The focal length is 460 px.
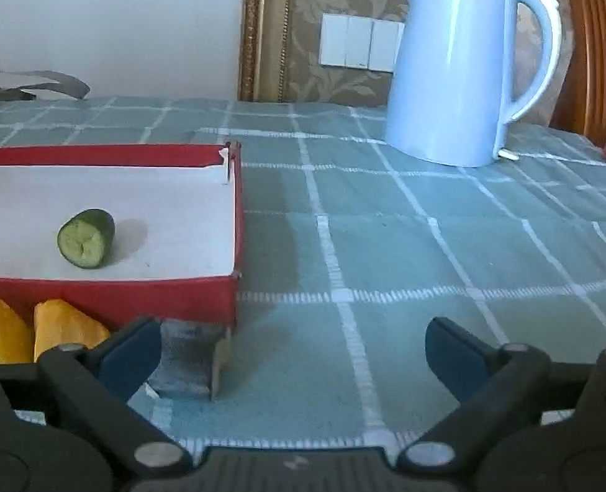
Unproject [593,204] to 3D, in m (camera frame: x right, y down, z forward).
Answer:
(0.324, -0.040, 0.442)

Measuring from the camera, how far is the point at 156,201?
1.118 ft

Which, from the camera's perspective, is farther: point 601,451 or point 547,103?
point 547,103

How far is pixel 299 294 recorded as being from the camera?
0.880ft

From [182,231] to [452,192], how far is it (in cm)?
25.9

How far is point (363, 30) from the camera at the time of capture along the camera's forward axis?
0.71 metres

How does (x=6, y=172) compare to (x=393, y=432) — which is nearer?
(x=393, y=432)

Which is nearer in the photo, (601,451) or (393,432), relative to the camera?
(601,451)

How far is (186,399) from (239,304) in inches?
2.92

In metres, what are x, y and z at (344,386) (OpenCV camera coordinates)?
(0.019, 0.065, 0.207)

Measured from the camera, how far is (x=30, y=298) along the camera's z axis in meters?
0.20

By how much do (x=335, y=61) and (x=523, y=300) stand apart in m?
0.58

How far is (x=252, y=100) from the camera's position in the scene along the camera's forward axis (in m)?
0.74

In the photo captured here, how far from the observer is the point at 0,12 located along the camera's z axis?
0.67 metres

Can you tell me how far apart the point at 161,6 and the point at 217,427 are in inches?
30.49

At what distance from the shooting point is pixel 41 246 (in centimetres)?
27.2

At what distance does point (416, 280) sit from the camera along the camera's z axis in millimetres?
290

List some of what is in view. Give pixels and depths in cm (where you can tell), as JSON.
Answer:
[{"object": "grey chunk", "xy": [187, 362], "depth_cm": 17.6}, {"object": "pale blue kettle", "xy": [457, 63], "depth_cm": 46.5}, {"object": "tray", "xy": [233, 213]}]
